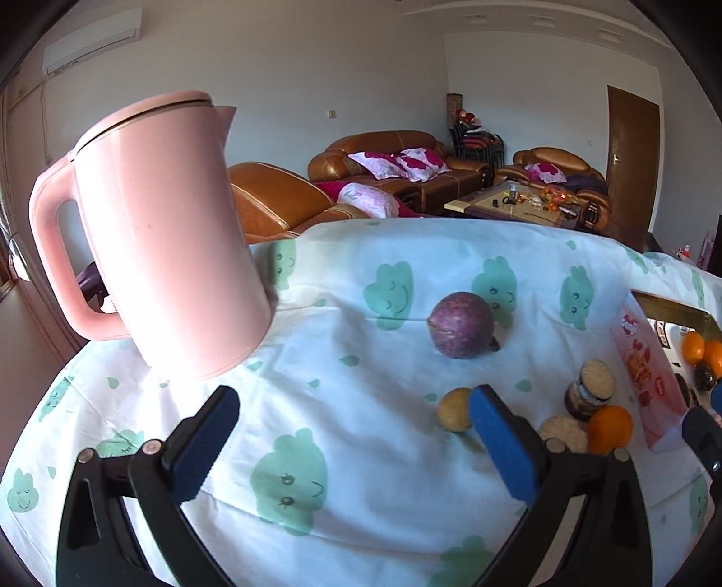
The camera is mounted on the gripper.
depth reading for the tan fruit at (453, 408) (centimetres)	14.2
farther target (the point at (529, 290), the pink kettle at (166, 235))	point at (529, 290)
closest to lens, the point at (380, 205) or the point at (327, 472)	point at (327, 472)
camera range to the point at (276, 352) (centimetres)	21.8
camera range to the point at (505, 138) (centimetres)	308.8
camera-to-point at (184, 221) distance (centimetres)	15.0
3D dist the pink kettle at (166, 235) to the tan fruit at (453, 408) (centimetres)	20.4
